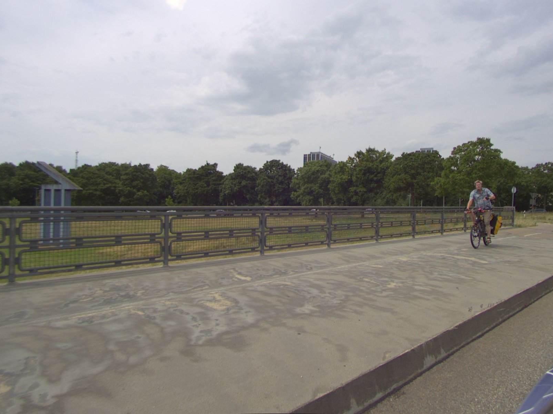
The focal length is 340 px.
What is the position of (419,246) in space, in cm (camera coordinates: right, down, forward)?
(396, 106, 942)

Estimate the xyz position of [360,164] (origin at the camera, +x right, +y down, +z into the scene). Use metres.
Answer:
(15.62, -7.65, 63.13)

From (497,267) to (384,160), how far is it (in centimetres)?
5812

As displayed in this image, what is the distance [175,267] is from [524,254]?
33269mm

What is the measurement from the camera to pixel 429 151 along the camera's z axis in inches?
2123

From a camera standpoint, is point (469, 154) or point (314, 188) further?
point (314, 188)

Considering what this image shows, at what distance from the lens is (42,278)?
36.4 m

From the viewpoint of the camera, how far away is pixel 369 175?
6058 cm

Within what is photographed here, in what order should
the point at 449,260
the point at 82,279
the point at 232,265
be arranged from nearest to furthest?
the point at 449,260 → the point at 232,265 → the point at 82,279

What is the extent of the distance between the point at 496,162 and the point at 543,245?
131ft

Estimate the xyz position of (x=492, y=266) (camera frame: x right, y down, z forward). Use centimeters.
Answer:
(439, 116, 690)

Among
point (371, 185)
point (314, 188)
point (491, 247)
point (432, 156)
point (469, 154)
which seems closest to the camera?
point (491, 247)

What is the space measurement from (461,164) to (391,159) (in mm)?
22537

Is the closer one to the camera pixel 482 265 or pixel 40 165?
pixel 482 265

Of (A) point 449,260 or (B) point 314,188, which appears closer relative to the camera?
(A) point 449,260

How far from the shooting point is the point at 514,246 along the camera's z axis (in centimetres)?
1018

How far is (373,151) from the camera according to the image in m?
63.0

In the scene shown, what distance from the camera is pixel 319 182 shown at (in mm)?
70419

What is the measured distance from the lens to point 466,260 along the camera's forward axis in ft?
24.5

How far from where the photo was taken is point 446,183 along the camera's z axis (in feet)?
151

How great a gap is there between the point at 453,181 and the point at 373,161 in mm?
21810

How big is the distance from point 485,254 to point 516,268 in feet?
5.46

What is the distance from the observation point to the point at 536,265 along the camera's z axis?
7.09 metres
